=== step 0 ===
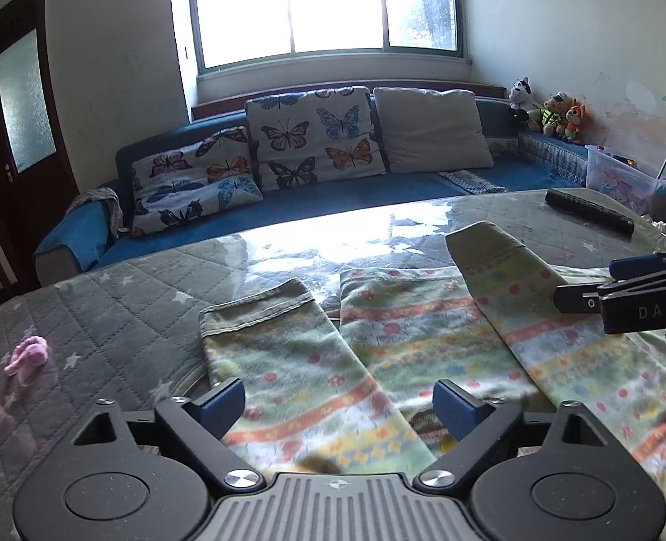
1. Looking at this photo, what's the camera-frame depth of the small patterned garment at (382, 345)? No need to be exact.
24 centimeters.
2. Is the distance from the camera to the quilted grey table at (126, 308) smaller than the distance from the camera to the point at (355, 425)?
Nope.
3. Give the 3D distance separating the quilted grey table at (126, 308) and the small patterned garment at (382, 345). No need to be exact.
27 centimeters.
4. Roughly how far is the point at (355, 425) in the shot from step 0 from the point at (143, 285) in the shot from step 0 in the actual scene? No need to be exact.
29 centimeters.
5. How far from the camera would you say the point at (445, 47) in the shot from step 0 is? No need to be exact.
224 centimeters.
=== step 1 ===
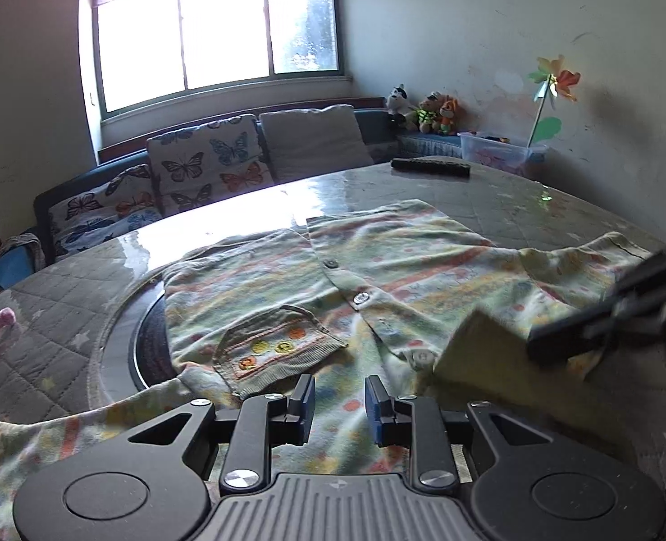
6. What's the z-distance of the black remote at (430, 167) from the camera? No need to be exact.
63 centimeters.
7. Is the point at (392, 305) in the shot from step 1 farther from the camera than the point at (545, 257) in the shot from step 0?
Nope.
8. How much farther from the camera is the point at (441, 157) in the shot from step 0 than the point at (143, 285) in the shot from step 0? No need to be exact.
124 centimeters.
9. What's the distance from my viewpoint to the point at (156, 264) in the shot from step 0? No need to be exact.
38 centimeters.
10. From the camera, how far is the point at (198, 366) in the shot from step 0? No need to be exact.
24 centimeters.
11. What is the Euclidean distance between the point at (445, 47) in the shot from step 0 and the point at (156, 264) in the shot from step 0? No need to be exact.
289 centimeters.
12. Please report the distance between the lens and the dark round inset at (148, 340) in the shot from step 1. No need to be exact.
25 centimeters.
